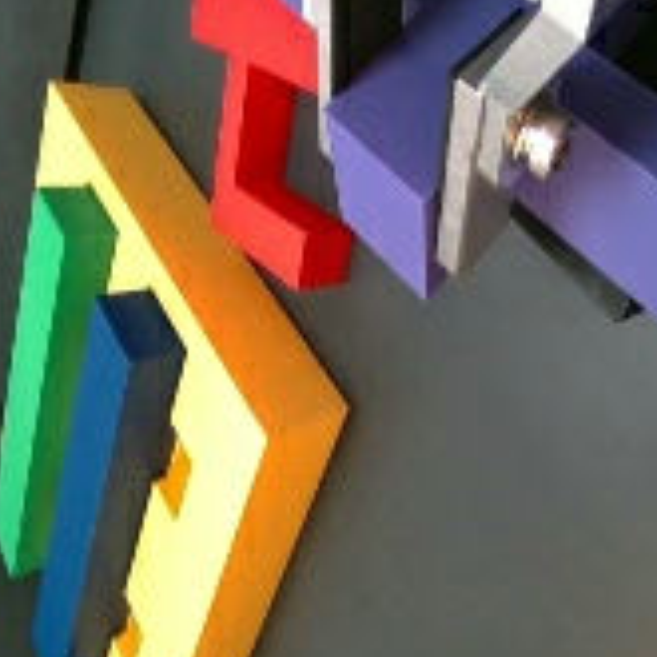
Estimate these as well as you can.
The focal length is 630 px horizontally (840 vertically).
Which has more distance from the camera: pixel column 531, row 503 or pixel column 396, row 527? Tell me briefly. Pixel column 396, row 527 is further.
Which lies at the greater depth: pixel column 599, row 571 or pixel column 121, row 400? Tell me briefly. Looks like pixel column 121, row 400.
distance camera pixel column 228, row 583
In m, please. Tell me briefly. Its depth is about 0.307 m.
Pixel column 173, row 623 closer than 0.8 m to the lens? yes
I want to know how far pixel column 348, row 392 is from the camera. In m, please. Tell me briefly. 0.302 m, roughly.
